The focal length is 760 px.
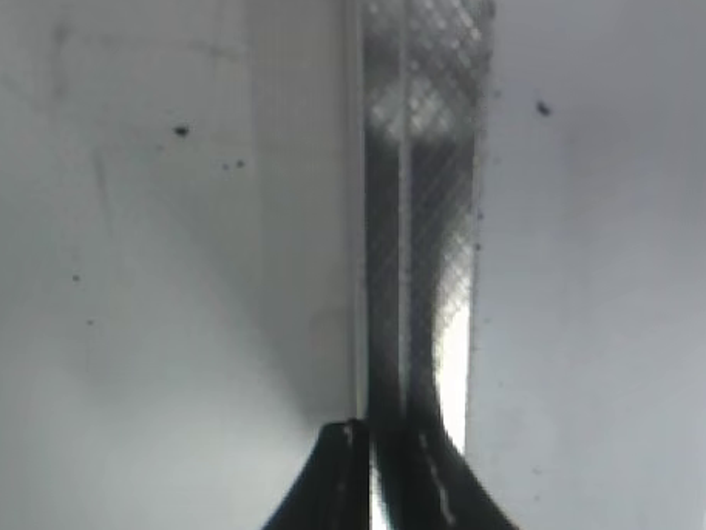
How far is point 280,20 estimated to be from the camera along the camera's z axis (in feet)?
0.305

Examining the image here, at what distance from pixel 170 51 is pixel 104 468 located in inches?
2.55

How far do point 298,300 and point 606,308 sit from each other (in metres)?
0.046

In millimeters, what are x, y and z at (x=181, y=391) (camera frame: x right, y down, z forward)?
(-26, 19, 113)

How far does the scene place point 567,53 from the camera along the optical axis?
0.097m

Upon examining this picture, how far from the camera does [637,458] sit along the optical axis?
125 mm

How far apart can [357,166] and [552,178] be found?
0.088 ft

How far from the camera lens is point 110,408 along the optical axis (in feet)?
0.373

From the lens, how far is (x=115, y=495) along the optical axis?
120mm

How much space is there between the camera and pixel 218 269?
0.106 metres

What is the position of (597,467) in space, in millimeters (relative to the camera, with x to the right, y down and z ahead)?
(40, 33, 125)

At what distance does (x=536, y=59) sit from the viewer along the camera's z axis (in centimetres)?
9.7

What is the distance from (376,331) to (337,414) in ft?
0.057

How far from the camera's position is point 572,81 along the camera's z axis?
99 millimetres

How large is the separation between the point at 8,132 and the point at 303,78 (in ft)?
0.122

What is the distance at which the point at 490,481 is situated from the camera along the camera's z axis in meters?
0.125

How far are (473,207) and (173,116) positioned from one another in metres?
0.041

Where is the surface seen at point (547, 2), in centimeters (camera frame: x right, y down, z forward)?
(2.4, -3.2, 9.4)
